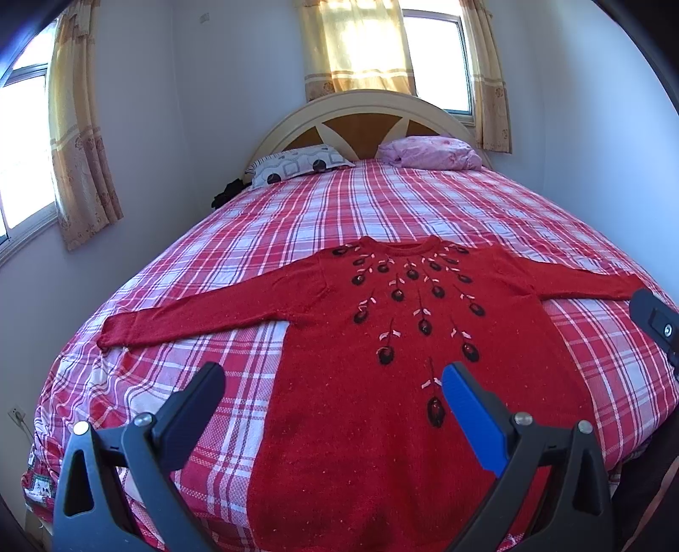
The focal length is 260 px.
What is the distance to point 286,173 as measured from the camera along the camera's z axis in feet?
4.42

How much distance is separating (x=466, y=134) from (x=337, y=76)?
1.01 m

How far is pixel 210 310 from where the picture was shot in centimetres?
41.0

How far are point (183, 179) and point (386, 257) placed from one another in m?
1.96

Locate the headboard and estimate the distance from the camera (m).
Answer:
(360, 115), 1.523 m

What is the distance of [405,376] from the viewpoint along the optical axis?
25.9 cm

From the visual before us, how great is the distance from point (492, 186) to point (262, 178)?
1.20 m

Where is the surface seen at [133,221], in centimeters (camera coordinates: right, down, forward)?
(-124.0, -43.0, 123.4)

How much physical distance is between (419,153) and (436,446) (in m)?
1.44

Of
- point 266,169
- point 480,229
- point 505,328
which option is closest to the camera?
point 505,328

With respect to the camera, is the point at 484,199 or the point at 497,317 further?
the point at 484,199

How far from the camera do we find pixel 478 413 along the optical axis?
0.07 m

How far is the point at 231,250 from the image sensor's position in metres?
0.62

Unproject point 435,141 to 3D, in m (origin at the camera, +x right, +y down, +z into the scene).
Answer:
(0.637, -0.917, 1.324)

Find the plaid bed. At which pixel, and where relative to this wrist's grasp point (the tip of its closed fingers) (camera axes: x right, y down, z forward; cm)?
(297, 204), offset (-12.4, -34.3, 76.3)

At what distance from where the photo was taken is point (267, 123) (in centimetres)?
164.3

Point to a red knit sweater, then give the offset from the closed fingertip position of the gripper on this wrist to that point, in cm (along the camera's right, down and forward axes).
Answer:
(364, 373), offset (3.6, 5.6, 14.0)

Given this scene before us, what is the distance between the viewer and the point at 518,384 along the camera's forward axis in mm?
212

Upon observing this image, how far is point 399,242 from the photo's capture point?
1.764 feet

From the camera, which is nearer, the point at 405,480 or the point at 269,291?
the point at 405,480
